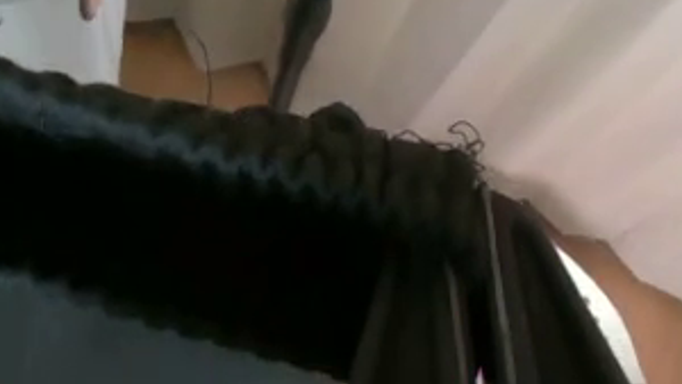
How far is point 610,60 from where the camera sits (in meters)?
1.006

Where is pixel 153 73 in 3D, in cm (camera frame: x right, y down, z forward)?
(-33.8, -21.3, 141.6)

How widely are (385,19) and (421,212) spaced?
44.02 inches

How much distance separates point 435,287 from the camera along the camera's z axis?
0.108m

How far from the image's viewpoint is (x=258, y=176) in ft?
0.382

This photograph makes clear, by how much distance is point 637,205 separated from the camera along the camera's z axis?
1.297 metres

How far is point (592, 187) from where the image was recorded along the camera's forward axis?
1.302 meters

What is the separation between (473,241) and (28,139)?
7.2 cm

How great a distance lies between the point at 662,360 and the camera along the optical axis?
145.9 cm

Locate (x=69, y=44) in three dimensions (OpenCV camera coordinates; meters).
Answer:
(-0.295, -0.161, 0.860)

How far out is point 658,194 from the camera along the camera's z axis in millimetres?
1242

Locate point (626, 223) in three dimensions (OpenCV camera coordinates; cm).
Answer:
(54.3, 6.0, 136.4)

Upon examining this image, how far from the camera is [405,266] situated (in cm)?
11.0

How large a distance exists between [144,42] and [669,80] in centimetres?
93.0

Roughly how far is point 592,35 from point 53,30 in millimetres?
670

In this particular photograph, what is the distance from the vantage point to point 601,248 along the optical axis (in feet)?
4.999
